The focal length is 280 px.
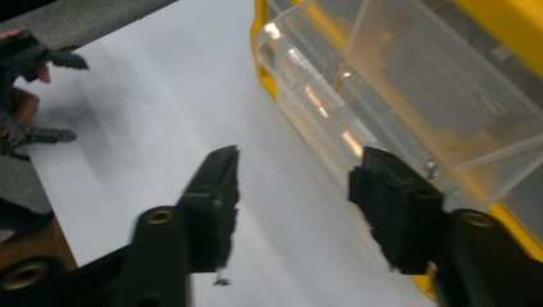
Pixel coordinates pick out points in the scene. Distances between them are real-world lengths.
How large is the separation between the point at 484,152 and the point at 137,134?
0.422 metres

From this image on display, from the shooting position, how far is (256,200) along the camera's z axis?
15.65 inches

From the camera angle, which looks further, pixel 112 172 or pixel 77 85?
pixel 77 85

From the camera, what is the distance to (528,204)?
0.165m

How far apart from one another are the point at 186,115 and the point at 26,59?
7.72 inches

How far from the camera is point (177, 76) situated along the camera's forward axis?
0.455 m

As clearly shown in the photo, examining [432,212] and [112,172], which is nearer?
[432,212]

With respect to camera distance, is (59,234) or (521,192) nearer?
(521,192)

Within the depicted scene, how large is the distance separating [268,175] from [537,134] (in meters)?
0.312

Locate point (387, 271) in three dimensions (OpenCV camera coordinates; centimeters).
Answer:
(15.6, 15.9, 37.0)

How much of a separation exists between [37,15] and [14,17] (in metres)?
0.085

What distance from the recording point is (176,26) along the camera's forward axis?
1.587ft

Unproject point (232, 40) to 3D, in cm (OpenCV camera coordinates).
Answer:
(-6.6, -19.4, 47.6)

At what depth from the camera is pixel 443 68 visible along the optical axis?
0.147m

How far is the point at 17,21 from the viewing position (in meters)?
1.273

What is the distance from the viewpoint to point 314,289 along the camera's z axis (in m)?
0.364

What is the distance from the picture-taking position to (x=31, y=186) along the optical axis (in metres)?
1.021
